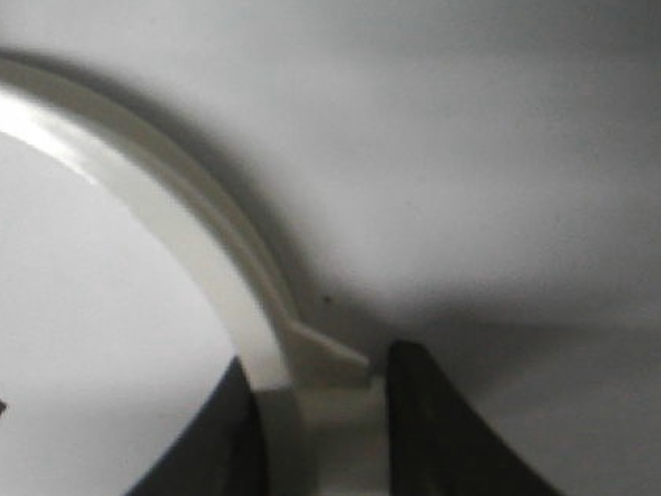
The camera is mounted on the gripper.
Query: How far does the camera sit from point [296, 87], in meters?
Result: 0.120 metres
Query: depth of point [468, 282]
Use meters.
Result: 0.127 metres
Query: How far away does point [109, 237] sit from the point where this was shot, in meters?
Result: 0.127 metres
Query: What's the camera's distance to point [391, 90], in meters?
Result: 0.119 metres
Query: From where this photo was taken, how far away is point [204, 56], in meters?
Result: 0.119 metres
